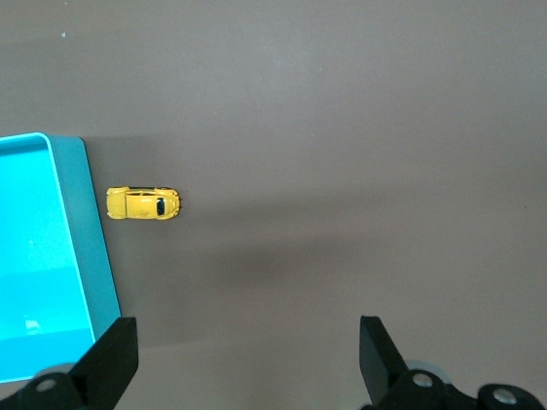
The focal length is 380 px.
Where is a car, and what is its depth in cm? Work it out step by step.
Pixel: (143, 203)
Edges: (106, 202), (180, 204)
Size in pixels = sqrt((180 - 106)^2 + (204 - 202)^2) = 74 px
Physical size ≈ 10.6 cm
Depth = focal length * physical size / size in pixels = 380 * 10.6 / 74 = 54.4 cm
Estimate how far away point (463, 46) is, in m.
0.533
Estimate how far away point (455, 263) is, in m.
0.587
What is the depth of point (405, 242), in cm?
58.1
